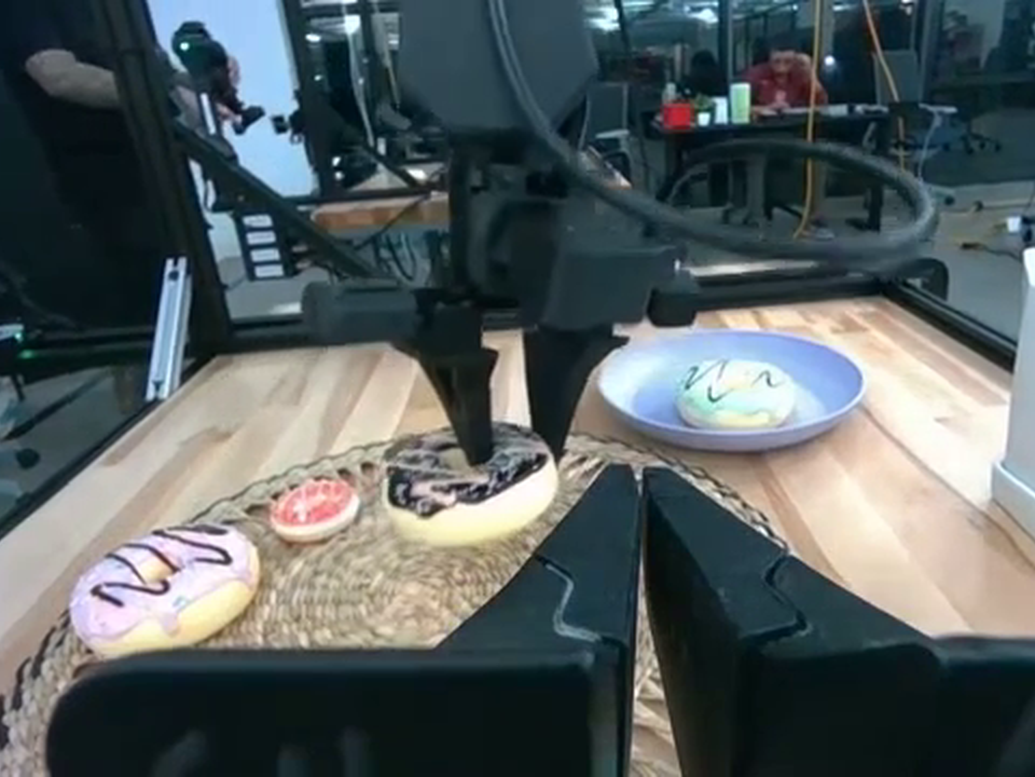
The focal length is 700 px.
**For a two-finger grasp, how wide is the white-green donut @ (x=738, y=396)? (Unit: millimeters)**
A gripper closing on the white-green donut @ (x=738, y=396) needs an opening of about 80 millimeters.

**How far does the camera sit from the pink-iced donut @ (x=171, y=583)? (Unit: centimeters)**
The distance from the camera to the pink-iced donut @ (x=171, y=583) is 32.9 centimeters.

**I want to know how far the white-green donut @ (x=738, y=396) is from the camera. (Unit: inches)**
Looking through the camera, the white-green donut @ (x=738, y=396) is about 18.9 inches away.

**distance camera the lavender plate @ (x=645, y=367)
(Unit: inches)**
Looking through the camera, the lavender plate @ (x=645, y=367) is about 23.1 inches away.

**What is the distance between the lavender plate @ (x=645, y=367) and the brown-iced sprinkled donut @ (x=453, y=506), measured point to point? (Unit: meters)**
As the crow flies, the lavender plate @ (x=645, y=367) to the brown-iced sprinkled donut @ (x=453, y=506) is 0.314 meters.

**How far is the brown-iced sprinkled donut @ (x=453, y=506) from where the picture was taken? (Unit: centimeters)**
From the lens, the brown-iced sprinkled donut @ (x=453, y=506) is about 29.8 centimeters away.

